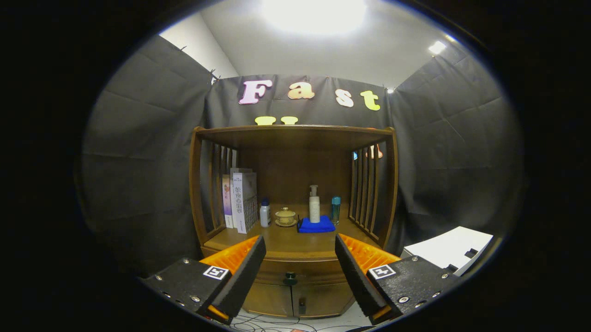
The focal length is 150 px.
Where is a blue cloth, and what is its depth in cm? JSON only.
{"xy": [321, 227], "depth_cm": 53.5}
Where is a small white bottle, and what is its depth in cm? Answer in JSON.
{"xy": [265, 210], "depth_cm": 55.5}
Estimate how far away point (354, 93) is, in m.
1.206
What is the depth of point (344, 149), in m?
0.647
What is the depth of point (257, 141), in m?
0.488
